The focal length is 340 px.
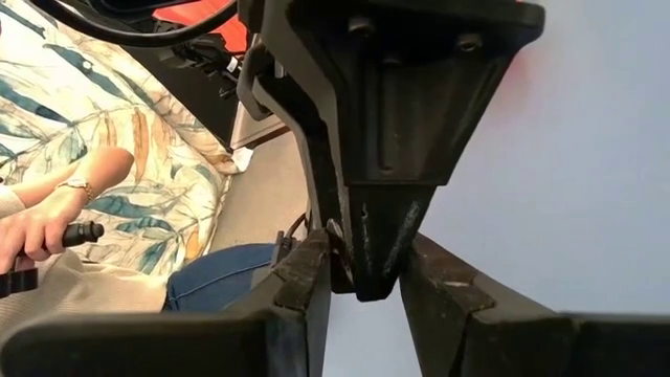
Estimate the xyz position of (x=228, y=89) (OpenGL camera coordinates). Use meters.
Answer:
(-0.200, 0.190, -0.658)

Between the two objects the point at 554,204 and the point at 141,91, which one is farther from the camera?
the point at 141,91

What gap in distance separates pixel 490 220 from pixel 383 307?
4.30 inches

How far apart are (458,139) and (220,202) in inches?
81.28

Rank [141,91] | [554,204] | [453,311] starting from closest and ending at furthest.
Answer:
[453,311] < [554,204] < [141,91]

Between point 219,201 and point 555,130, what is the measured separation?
195.6 centimetres

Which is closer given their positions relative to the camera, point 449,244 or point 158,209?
point 449,244

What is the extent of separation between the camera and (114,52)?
165.7cm

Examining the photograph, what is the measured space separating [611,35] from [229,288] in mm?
589

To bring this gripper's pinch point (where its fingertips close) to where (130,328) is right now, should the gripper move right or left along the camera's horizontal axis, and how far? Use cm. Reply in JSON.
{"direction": "left", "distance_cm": 3.1}

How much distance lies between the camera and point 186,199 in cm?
187.9

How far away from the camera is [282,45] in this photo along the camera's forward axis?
0.244 feet

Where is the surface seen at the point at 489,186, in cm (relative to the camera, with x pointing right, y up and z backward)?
(12.8, 0.0, -27.3)

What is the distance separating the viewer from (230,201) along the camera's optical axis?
2.04 meters

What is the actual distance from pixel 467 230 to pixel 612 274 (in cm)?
9.2

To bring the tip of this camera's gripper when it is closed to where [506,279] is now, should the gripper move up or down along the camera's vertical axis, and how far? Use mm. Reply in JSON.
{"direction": "down", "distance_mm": 45}

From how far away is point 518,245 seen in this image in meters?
0.24

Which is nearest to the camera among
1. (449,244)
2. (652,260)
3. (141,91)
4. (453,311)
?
(453,311)

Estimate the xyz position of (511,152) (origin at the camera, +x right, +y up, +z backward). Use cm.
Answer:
(14.7, 2.8, -27.6)

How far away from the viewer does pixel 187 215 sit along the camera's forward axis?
1.88 m

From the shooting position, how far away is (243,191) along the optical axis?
2.01 m

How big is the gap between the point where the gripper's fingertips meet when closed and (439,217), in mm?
195

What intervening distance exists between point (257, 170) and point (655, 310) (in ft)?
6.45

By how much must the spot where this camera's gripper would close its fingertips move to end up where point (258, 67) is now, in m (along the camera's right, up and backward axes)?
(-0.039, 0.065, -0.024)

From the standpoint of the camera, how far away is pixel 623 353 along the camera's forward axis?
0.112ft

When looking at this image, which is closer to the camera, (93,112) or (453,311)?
(453,311)

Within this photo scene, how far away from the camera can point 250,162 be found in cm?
213.7
